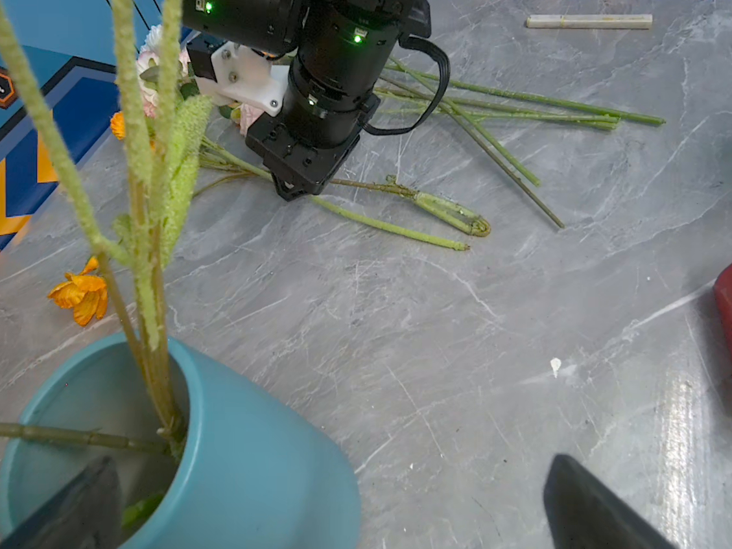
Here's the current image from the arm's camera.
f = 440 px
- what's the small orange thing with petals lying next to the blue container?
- it's an orange flower.
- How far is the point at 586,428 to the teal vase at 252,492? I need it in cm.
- 25.2 centimeters
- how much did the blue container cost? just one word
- unknown
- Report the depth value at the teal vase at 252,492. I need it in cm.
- 16.2 centimeters
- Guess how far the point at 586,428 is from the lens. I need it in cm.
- 32.3 centimeters
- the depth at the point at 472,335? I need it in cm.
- 36.3 centimeters
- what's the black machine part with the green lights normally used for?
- it's a robot gripper, used for grabbing and moving things.
